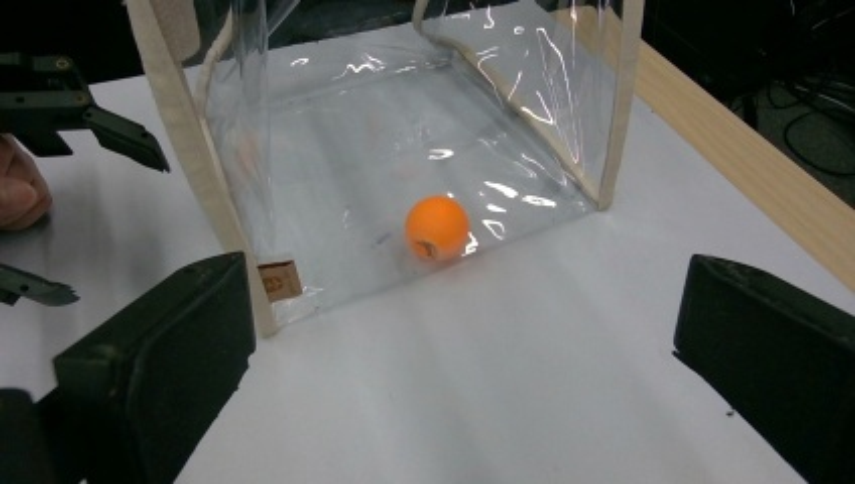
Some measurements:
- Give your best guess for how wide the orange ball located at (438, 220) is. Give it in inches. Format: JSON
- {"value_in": 1.5}
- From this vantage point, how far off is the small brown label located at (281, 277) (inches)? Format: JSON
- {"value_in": 8.7}
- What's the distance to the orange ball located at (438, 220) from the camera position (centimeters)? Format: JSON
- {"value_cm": 26.8}
